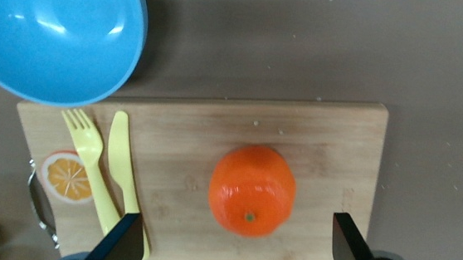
- Does a 3 cm opening suffice to grasp the orange at (251, 189) across its width?
- no
- For my depth test, please say which of the cutting board at (331, 142) and the orange at (251, 189) is the farther object.
- the cutting board
